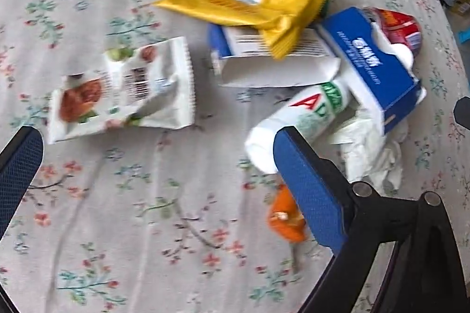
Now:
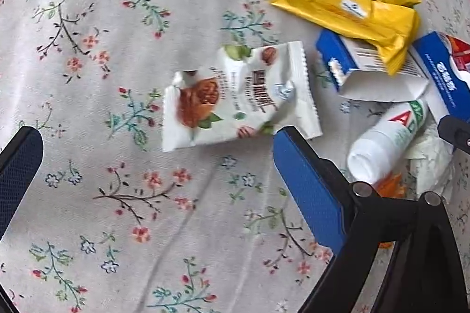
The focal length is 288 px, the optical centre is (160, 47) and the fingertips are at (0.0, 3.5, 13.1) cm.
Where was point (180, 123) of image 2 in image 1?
[60, 120]
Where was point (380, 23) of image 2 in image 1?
[272, 7]
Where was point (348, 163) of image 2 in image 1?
[247, 153]
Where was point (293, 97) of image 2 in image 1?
[172, 90]
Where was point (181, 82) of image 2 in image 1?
[65, 85]
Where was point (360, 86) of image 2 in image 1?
[248, 73]
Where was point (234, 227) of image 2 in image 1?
[126, 216]
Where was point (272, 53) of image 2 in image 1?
[151, 51]
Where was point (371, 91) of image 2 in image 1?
[265, 77]
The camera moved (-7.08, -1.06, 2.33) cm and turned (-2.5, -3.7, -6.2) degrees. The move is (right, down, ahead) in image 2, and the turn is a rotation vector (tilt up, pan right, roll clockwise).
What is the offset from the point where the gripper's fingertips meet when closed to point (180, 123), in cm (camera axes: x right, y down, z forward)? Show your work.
Same point in image 1: (60, 120)
Lens distortion: too large to triangulate
Estimated depth: about 16.2 cm
Right of the camera = (x - centre x) * depth / focal length = (180 - 160) * 16.2 / 288 = 1.1 cm
Down from the camera = (y - centre y) * depth / focal length = (123 - 47) * 16.2 / 288 = 4.3 cm
Offset = (right, down, depth) - fingertips = (1.1, 4.3, 16.2) - (0.0, 3.5, 13.1) = (1.1, 0.8, 3.1) cm
Would closing now pinch that exact spot? no
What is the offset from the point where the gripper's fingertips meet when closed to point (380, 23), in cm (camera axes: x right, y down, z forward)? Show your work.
Same point in image 1: (272, 7)
Lens distortion: too large to triangulate
Estimated depth: about 18.2 cm
Right of the camera: about 17.8 cm
Down from the camera: about -1.9 cm
Offset = (right, down, depth) - fingertips = (17.8, -1.9, 18.2) - (0.0, 3.5, 13.1) = (17.8, -5.4, 5.1) cm
Would closing now pinch that exact spot? no
